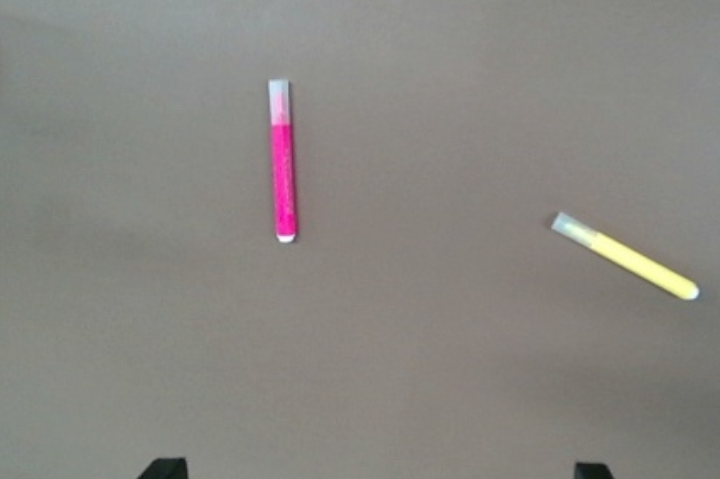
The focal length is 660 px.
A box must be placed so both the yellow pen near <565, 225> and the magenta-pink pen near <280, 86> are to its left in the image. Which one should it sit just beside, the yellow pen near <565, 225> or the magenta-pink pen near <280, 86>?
the yellow pen
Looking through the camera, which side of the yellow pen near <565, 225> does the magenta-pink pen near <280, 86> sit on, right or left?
left
